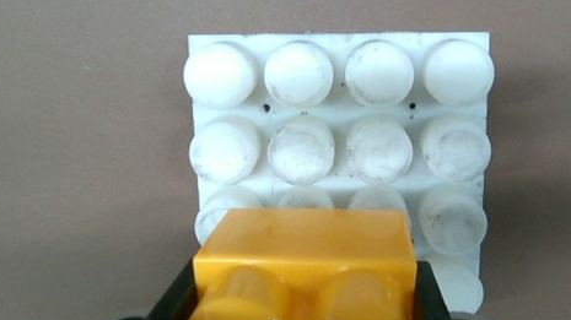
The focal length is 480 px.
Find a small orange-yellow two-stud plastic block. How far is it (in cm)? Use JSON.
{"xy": [314, 283], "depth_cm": 13.7}
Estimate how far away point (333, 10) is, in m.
0.205
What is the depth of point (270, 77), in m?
0.188
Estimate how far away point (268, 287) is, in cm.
13.1
